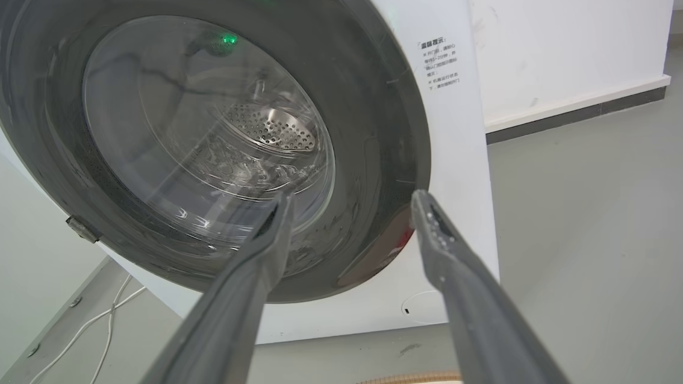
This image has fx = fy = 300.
Q: Where along the depth axis is the spot at pixel x=114, y=132, counting from the camera? Answer in millimeters. Number only.
A: 367
Q: Which is farther from the spot the photo was taken from, the spot at pixel x=63, y=274 or the spot at pixel x=605, y=3?
A: spot at pixel x=63, y=274
Q: The spot at pixel x=33, y=168 is how far from the camera? Answer in millimeters. Number only.
A: 362
Q: Determine whether the spot at pixel x=624, y=370 or the spot at pixel x=79, y=315 is closer to the camera.
A: spot at pixel x=624, y=370
Q: I need to know: is the spot at pixel x=65, y=82 over 600 mm from the camera? Answer yes or no.
A: no
